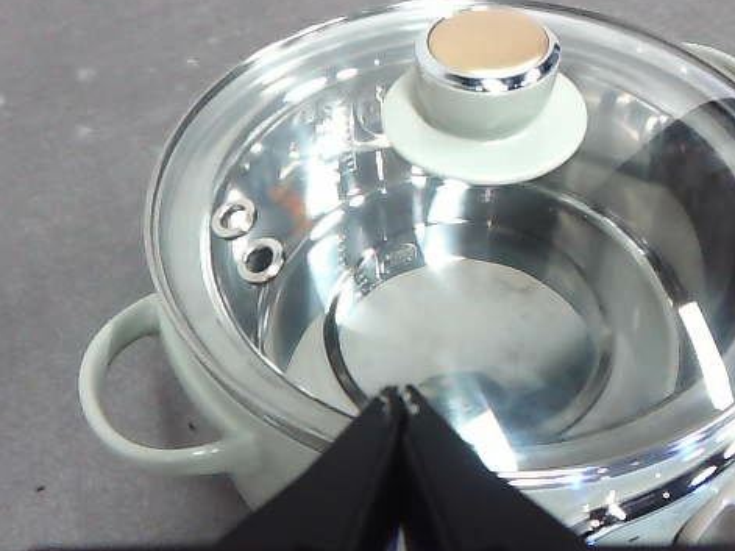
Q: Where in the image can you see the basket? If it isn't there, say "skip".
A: skip
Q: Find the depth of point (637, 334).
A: 31.6 centimeters
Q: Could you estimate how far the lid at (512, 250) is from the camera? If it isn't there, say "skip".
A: 36.9 centimeters
